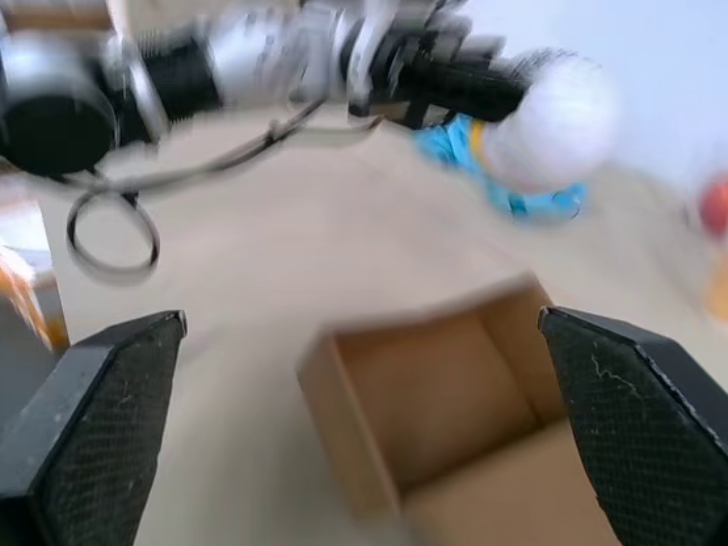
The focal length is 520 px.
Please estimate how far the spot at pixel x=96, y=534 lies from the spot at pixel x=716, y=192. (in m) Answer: ~0.722 m.
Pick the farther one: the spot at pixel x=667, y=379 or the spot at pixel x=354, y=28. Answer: The spot at pixel x=354, y=28.
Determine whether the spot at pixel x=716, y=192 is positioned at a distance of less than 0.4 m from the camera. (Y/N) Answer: N.
